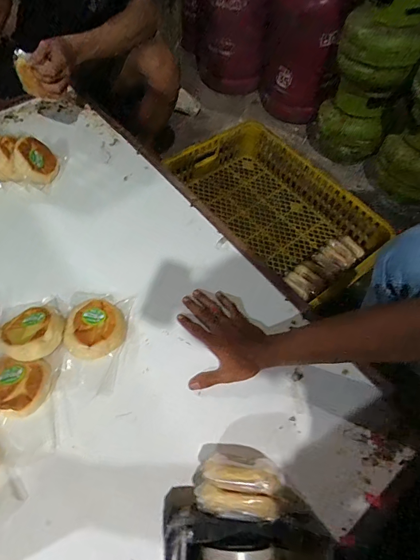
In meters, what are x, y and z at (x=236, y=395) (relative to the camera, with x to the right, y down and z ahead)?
(0.043, 0.188, 0.571)

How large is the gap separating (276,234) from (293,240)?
5.8cm

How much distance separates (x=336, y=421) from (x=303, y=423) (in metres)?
0.056

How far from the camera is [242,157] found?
123.6 cm

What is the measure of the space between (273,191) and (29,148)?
74.5cm

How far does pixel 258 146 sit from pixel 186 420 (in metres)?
0.957

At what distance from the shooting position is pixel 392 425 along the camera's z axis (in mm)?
562

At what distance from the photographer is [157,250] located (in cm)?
75.4

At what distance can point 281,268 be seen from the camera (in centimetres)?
102.5

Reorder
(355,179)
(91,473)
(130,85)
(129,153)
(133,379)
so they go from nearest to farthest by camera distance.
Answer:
(91,473), (133,379), (129,153), (130,85), (355,179)

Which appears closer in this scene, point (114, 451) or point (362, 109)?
point (114, 451)

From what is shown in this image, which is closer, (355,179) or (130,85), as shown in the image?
(130,85)

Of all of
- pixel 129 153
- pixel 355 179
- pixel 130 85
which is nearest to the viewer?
pixel 129 153

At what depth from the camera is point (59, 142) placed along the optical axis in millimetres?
838

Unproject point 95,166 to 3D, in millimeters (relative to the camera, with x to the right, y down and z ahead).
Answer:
(-261, -257, 797)

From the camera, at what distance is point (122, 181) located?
2.550ft

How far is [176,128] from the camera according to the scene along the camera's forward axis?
4.789ft

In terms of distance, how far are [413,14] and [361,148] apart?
1.240 feet

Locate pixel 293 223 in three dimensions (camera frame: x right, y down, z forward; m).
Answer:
(0.265, -0.180, 1.119)

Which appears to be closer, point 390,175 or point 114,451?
point 114,451

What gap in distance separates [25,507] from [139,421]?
0.605 feet

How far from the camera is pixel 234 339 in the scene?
590mm

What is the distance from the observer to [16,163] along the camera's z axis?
0.738 meters
